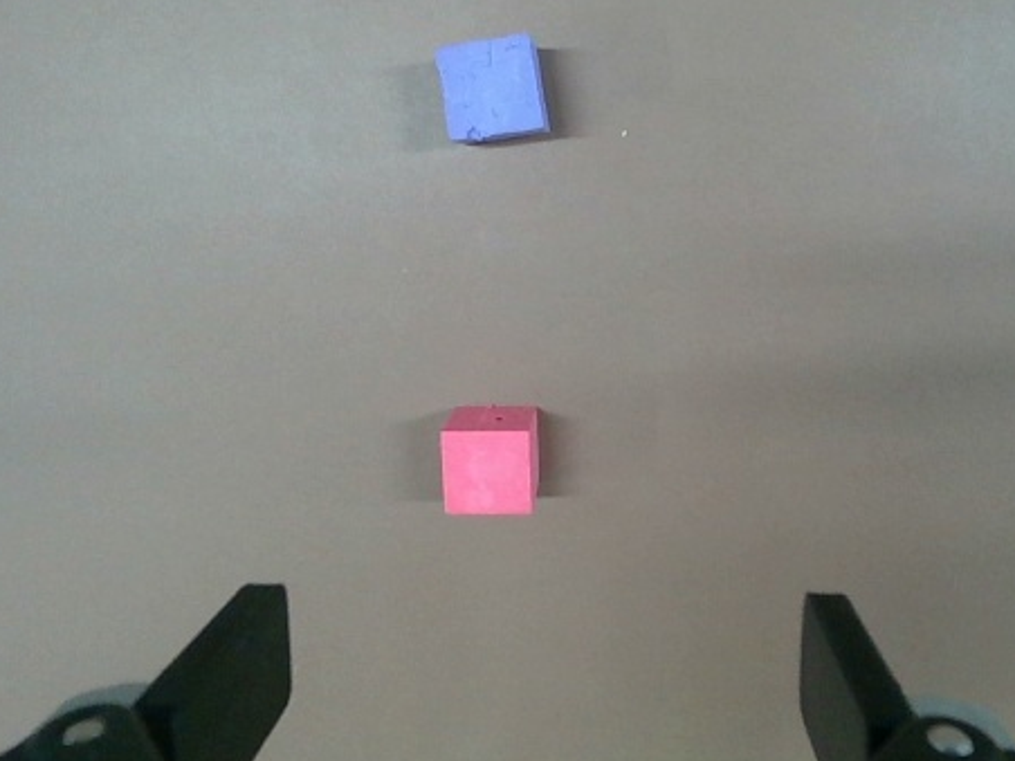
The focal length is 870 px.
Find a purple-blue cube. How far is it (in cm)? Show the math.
Location: (488, 77)
Endpoints: (484, 42), (500, 137)
Span in pixels = sqrt((500 - 484)^2 + (137 - 42)^2) = 96 px
True span: about 5.9 cm
Distance = focal length * true span / span in pixels = 870 * 5.9 / 96 = 53.5 cm
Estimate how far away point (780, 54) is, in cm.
59.7
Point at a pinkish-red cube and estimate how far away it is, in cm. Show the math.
Location: (488, 443)
Endpoints: (489, 407), (489, 512)
Span in pixels = 512 - 407 = 105 px
True span: about 7.4 cm
Distance = focal length * true span / span in pixels = 870 * 7.4 / 105 = 61.3 cm
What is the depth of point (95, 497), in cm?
65.3
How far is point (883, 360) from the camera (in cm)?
63.2
